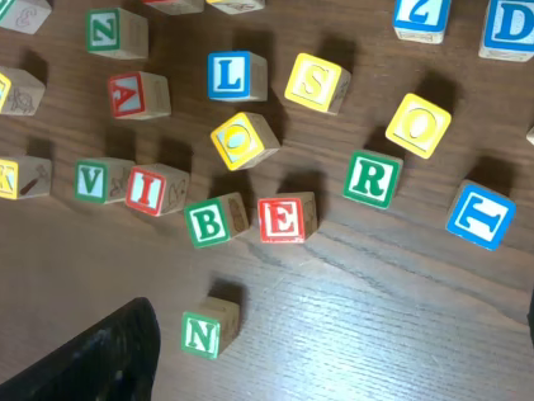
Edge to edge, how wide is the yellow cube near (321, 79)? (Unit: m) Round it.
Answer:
0.04
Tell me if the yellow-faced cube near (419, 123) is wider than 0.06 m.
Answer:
no
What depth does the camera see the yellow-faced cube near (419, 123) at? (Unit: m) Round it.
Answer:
0.24
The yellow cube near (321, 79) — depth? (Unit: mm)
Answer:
254
